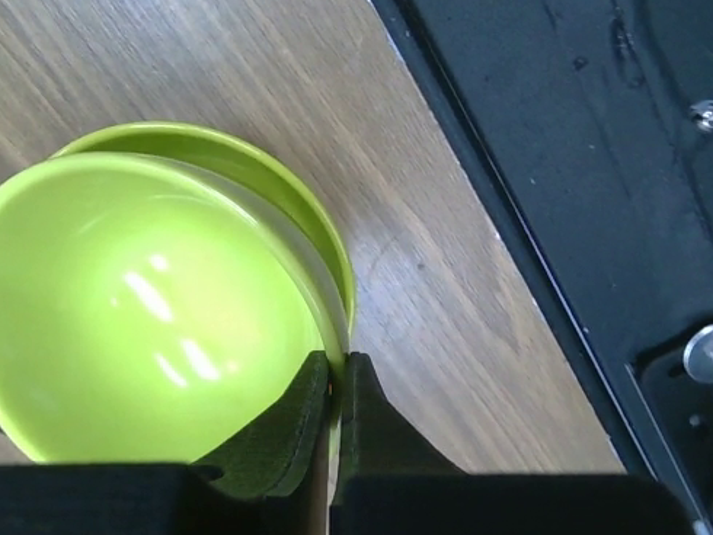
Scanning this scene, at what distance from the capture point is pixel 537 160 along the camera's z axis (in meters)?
0.221

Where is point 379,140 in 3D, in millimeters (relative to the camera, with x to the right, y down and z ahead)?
(9, -48, 218)

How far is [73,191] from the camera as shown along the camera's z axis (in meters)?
0.138

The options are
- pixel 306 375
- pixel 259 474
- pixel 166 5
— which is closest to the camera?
pixel 259 474

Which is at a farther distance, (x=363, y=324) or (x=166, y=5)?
(x=363, y=324)

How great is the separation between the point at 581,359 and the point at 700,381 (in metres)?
0.055

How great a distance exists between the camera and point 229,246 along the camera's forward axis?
163 millimetres

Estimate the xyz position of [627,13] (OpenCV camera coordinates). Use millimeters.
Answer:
(96, -90, 202)

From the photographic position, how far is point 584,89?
8.30 inches

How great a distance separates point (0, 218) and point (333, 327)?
0.081m

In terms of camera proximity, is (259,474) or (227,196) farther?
(227,196)

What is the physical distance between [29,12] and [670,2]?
224 millimetres

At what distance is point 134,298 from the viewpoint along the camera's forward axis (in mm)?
170

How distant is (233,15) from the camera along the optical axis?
204 millimetres

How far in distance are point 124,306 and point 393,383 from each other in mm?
127

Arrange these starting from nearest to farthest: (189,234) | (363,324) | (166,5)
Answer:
(189,234) → (166,5) → (363,324)

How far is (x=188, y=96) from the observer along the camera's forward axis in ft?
0.698

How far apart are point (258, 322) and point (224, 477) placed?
0.101 meters

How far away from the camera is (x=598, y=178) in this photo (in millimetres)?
222

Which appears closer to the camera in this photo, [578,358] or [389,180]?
[389,180]

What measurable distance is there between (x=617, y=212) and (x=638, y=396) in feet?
0.296

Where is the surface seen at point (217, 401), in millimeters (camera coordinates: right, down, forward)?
(-43, 42, 175)

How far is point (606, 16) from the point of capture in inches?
7.97
